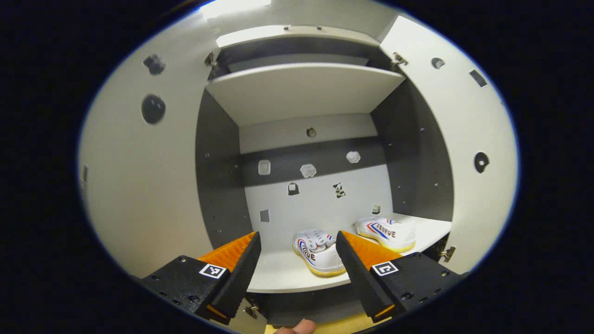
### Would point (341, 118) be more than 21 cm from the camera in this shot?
Yes.

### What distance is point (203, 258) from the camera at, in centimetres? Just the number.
7.6

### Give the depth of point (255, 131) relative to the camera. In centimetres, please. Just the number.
45.2

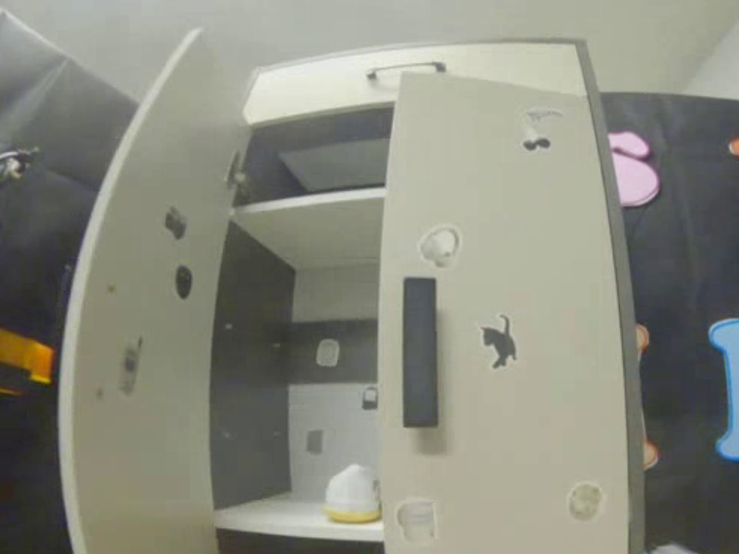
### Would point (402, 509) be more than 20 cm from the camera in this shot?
Yes.

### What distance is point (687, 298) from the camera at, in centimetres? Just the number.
76.6

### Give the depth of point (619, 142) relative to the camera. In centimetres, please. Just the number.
94.7

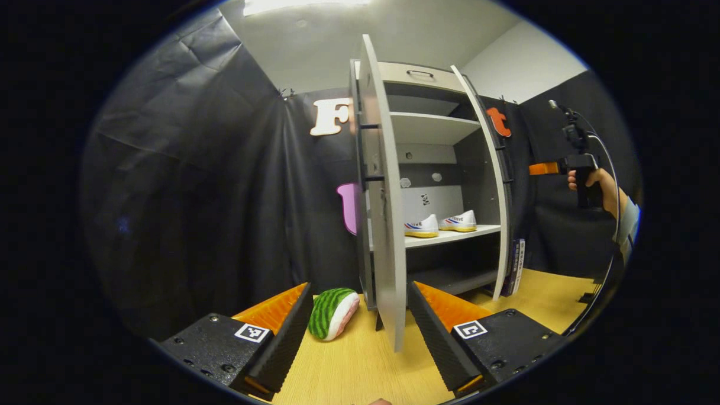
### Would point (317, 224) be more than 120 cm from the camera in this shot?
No.

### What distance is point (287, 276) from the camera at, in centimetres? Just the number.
84.2

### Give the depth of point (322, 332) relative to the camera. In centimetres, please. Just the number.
38.7

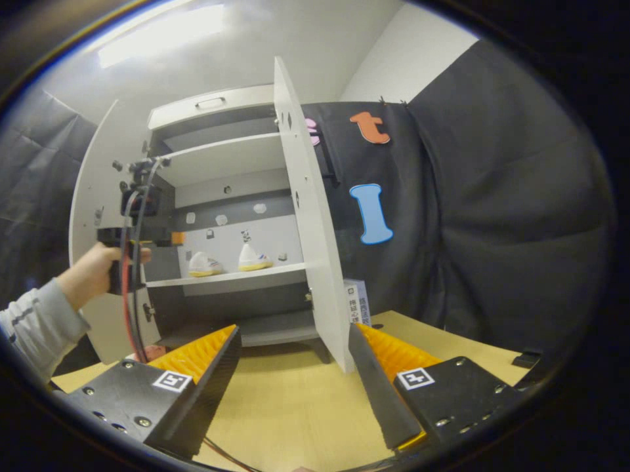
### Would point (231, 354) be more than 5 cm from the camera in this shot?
Yes.

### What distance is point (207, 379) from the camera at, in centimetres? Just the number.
6.6

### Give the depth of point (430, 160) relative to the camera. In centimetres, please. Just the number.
99.7

